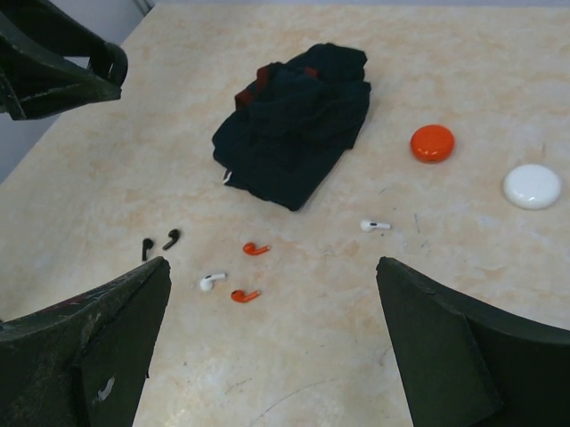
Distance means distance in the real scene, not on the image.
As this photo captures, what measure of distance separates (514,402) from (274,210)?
0.386 m

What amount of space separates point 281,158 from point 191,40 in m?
0.428

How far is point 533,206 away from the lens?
346mm

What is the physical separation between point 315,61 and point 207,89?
22.8 centimetres

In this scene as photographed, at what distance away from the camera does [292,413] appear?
331 mm

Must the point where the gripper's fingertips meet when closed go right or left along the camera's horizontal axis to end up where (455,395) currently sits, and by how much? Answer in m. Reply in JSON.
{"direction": "right", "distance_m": 0.046}

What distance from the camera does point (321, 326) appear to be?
361mm

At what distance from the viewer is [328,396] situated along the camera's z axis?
0.329 meters

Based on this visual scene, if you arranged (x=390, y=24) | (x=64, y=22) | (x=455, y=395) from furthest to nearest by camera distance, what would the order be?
(x=390, y=24), (x=64, y=22), (x=455, y=395)

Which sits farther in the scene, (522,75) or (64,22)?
(522,75)

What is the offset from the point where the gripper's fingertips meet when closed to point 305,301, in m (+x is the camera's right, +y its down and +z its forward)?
(0.026, 0.072, 0.230)

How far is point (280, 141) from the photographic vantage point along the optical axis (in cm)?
44.1

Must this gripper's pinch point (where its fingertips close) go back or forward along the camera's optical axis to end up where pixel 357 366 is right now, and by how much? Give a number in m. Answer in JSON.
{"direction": "forward", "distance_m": 0.184}

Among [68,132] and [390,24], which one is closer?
[390,24]

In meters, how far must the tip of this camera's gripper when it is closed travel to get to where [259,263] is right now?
0.271

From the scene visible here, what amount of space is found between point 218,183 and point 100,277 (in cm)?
20.9

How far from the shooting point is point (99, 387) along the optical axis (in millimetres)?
90

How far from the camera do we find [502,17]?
0.484 m

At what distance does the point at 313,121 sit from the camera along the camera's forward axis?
1.392 ft

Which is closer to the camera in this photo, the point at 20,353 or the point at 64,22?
the point at 20,353

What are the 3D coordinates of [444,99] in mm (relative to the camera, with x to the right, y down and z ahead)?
(207, -152, 448)

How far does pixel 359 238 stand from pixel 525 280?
0.533ft

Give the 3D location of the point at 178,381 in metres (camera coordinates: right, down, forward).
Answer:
(-0.116, 0.181, 0.379)

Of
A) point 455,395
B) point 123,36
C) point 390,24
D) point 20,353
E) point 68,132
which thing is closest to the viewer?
point 20,353

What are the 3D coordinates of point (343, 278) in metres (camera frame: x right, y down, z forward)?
(0.063, 0.068, 0.378)

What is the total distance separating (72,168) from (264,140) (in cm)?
39.2

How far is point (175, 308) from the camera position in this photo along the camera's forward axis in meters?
0.422
